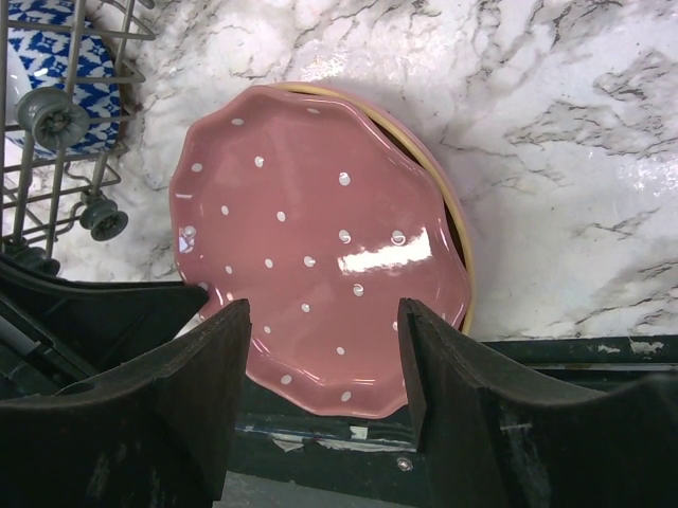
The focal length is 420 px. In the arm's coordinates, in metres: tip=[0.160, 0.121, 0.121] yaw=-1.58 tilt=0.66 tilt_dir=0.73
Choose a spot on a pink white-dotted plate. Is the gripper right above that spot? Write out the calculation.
Pink white-dotted plate: pixel (304, 217)
Going straight down, the gripper lands at: (400, 243)
Error right in the picture ≈ -0.058 m
Error up in the picture ≈ 0.006 m
Picture right, in the arm's axes = (cos(yaw), sin(yaw)) = (cos(-1.58), sin(-1.58)) = (-0.009, -1.000)
Picture up, in the arm's axes = (-sin(yaw), cos(yaw)) = (1.000, -0.009)
Move = error right * picture right + error up * picture up = -0.058 * (-0.009, -1.000) + 0.006 * (1.000, -0.009) = (0.007, 0.058) m
Goal = tip + move = (0.160, 0.121) + (0.007, 0.058) = (0.167, 0.179) m
Length of the move = sqrt(0.007^2 + 0.058^2) = 0.058 m
Lined up (within 0.02 m)? 0.058 >= 0.02, so no
